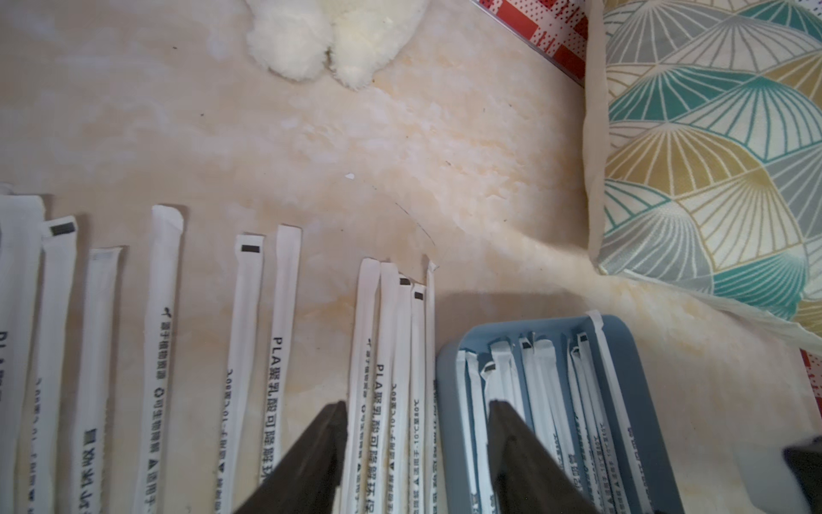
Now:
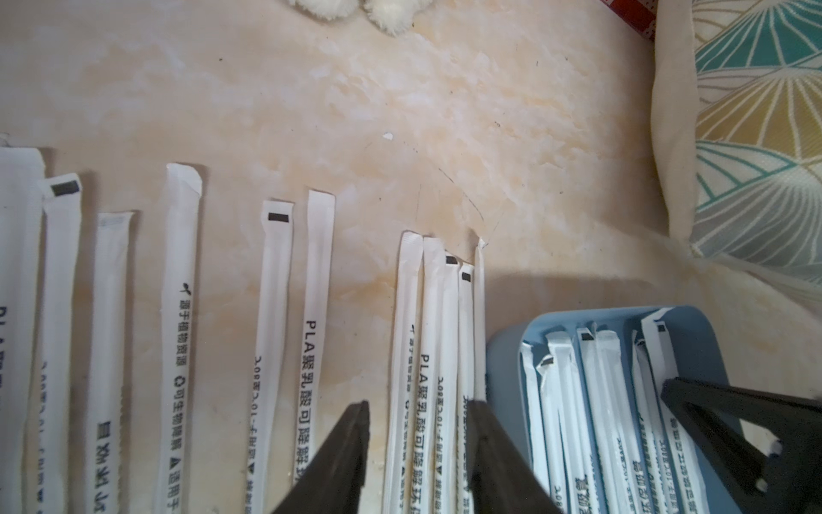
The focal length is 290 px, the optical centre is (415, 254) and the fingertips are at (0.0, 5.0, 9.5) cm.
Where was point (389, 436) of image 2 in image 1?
[347, 437]
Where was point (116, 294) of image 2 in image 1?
[104, 318]
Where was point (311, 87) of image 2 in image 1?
[281, 136]
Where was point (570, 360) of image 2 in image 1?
[510, 365]
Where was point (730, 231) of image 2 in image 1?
[626, 253]
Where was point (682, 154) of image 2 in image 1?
[597, 188]
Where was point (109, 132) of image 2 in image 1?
[102, 179]
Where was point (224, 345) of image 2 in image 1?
[199, 360]
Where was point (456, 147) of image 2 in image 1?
[410, 184]
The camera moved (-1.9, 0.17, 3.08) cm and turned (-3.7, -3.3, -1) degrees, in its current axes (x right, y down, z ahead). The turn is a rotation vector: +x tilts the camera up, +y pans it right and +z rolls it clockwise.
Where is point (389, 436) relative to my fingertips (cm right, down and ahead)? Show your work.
Same point in image 1: (347, 437)
Lens distortion: small
Without the rotation = (347, 437) rotated by (3.7, 3.3, 1) degrees = (364, 409)
Parallax in y = 409 − 436 = -27 px
Pixels from centre = 409 − 254 = 155 px
Depth = (focal length × move down − pixels from centre × move ahead) / parallax = (290 × 0.17 − 155 × 3.08) / (-27) = (49.3 − 477.4) / (-27) = -428.1 / (-27) = 15.9 cm
Right of the camera ≈ -1.4 cm
Down from the camera ≈ 9.4 cm
Offset = (right, down, depth) − fingertips = (-1.4, 9.4, 15.9) − (0.0, 5.0, 9.5) = (-1.4, 4.4, 6.4) cm
Between the fingers? no
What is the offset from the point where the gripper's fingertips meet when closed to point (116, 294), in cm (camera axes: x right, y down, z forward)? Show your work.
Same point in image 1: (104, 318)
Lens distortion: small
Without the rotation = (104, 318) rotated by (3.7, 3.3, 1) degrees = (140, 291)
Parallax in x = 140 − 116 = 24 px
Pixels from centre = 140 − 415 = -275 px
Depth = (focal length × move right − pixels from centre × move ahead) / parallax = (290 × (-1.9) − (-275) × 3.08) / 24 = (-551 − (-847)) / 24 = 296 / 24 = 12.3 cm
Right of the camera = (x − centre x) × depth / focal length = (116 − 415) × 12.3 / 290 = -12.7 cm
Down from the camera = (y − centre y) × depth / focal length = (294 − 254) × 12.3 / 290 = 1.7 cm
Offset = (right, down, depth) − fingertips = (-12.7, 1.7, 12.3) − (0.0, 5.0, 9.5) = (-12.7, -3.3, 2.8) cm
Between the fingers? no
